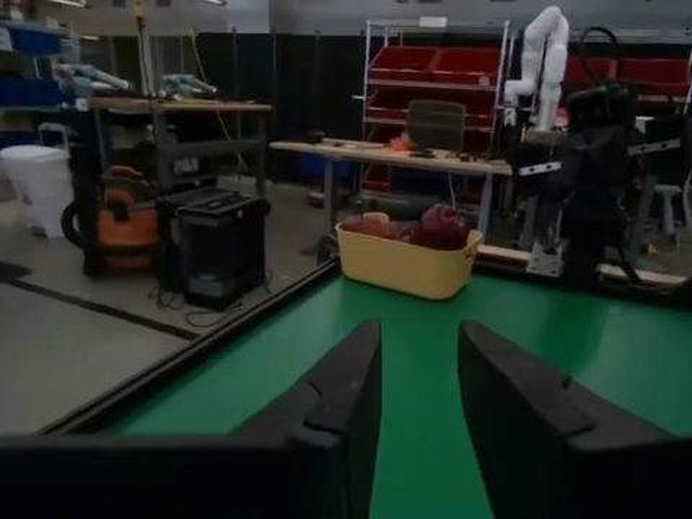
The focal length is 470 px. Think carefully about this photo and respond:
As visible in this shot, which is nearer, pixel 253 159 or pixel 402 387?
pixel 402 387

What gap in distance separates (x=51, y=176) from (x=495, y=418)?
3757 mm

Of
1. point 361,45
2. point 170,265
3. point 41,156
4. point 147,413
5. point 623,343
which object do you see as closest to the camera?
point 147,413

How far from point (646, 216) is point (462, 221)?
2561mm

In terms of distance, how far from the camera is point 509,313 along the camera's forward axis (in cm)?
62.1

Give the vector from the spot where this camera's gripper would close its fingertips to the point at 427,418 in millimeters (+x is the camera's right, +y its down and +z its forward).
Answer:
(55, 123, 306)

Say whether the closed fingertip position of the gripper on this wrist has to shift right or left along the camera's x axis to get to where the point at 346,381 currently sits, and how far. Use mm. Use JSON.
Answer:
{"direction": "left", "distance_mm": 19}

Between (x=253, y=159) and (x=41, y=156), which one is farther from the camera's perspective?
(x=253, y=159)

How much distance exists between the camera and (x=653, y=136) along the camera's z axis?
0.494 meters

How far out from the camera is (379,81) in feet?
12.208

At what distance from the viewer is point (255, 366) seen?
493mm

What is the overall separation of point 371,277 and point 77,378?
166.9 centimetres

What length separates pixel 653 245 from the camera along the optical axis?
290.0 centimetres

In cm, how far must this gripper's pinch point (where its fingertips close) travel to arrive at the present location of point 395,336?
45.6

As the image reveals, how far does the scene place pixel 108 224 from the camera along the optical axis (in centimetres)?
277.3

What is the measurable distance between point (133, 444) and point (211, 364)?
0.484 m

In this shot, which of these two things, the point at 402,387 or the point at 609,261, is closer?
the point at 402,387

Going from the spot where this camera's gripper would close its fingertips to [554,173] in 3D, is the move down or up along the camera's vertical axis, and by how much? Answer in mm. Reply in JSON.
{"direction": "up", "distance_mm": 124}

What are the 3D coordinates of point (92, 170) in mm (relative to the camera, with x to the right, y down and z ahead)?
(-1645, -579, 3180)

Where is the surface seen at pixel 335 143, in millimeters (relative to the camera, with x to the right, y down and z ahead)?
(-70, -824, 3341)

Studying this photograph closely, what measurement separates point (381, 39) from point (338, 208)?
150.9 cm

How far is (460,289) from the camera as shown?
0.691 meters

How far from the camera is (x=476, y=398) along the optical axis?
0.291 feet

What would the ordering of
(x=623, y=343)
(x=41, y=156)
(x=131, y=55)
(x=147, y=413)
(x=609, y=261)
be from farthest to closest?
(x=131, y=55) > (x=41, y=156) > (x=609, y=261) > (x=623, y=343) > (x=147, y=413)

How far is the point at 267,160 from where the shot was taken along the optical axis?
4.699 meters

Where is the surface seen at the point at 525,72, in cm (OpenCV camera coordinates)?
(96.1, -99.9, 242.3)

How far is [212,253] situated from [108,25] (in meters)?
3.335
